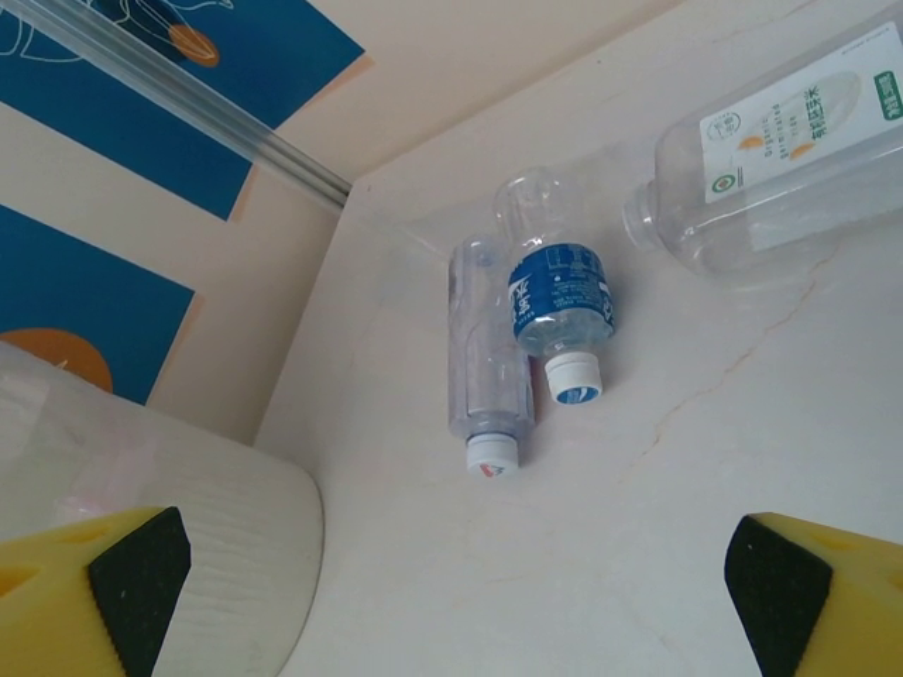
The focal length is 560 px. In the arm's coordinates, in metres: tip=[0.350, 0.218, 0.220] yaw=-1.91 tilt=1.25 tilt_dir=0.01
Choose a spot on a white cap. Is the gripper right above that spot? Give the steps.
White cap: pixel (574, 381)
Going straight down, the gripper lands at: (842, 652)
Error right in the image ~ -0.076 m
Error up in the image ~ 0.140 m
Image right, in the arm's axes = (cos(yaw), sin(yaw)) = (cos(-1.91), sin(-1.91)) = (-0.333, -0.943)
Image up, in the arm's axes = (-sin(yaw), cos(yaw)) = (0.943, -0.333)
Move = error right * image right + error up * image up = -0.076 * (-0.333, -0.943) + 0.140 * (0.943, -0.333) = (0.157, 0.025) m
Goal = tip + move = (0.350, 0.218) + (0.157, 0.025) = (0.507, 0.243) m
Distance to move = sqrt(0.157**2 + 0.025**2) = 0.159 m
Lined up (within 0.02 m)? 0.159 >= 0.02, so no
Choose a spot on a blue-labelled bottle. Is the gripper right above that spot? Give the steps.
Blue-labelled bottle: pixel (562, 313)
Going straight down, the gripper lands at: (842, 652)
Error right in the image ~ -0.068 m
Error up in the image ~ 0.175 m
Image right, in the arm's axes = (cos(yaw), sin(yaw)) = (cos(-1.91), sin(-1.91)) = (-0.333, -0.943)
Image up, in the arm's axes = (-sin(yaw), cos(yaw)) = (0.943, -0.333)
Move = error right * image right + error up * image up = -0.068 * (-0.333, -0.943) + 0.175 * (0.943, -0.333) = (0.188, 0.006) m
Goal = tip + move = (0.350, 0.218) + (0.188, 0.006) = (0.538, 0.224) m
Distance to move = sqrt(0.188**2 + 0.006**2) = 0.188 m
Lined up (within 0.02 m)? 0.188 >= 0.02, so no
